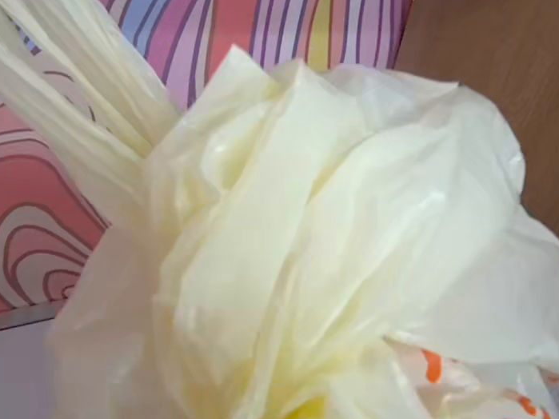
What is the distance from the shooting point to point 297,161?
0.09 metres

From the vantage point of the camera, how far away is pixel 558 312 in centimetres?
11.6

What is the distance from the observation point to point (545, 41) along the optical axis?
42.1 centimetres

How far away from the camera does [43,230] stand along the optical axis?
1.759 ft

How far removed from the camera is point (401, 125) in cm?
10.1

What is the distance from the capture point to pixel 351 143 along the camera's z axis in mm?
99

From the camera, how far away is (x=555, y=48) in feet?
1.35
